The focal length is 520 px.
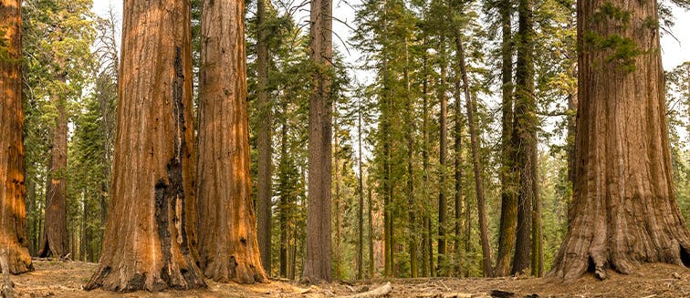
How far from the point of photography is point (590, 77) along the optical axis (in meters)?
8.20

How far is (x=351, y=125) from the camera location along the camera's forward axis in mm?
26594

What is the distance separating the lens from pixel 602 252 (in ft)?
24.4

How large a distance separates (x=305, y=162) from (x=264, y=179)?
10.7 meters

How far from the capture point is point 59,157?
20.0 meters

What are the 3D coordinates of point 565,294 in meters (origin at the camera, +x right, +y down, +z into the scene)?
(2.96, 1.96, 7.00)

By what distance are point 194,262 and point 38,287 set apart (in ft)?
8.29

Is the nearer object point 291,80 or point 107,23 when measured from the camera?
point 291,80

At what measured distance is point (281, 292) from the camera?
851 centimetres

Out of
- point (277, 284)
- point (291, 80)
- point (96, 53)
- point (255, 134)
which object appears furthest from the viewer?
point (255, 134)

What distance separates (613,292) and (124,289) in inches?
242

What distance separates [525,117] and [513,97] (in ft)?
2.03

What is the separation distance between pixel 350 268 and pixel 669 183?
5134 cm

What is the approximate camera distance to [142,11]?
23.9 feet

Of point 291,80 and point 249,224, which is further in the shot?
point 291,80

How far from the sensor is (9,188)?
10188 mm

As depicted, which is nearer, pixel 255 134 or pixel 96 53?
pixel 96 53

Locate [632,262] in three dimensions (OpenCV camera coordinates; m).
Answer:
(3.98, 1.58, 7.21)

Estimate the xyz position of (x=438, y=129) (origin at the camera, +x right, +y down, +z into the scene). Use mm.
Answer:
(4112, -842, 22938)

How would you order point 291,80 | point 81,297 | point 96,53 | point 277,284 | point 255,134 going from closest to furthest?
point 81,297 → point 277,284 → point 291,80 → point 96,53 → point 255,134

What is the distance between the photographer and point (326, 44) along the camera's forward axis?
12102mm

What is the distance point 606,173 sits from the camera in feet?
25.5

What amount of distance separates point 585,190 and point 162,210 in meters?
6.22
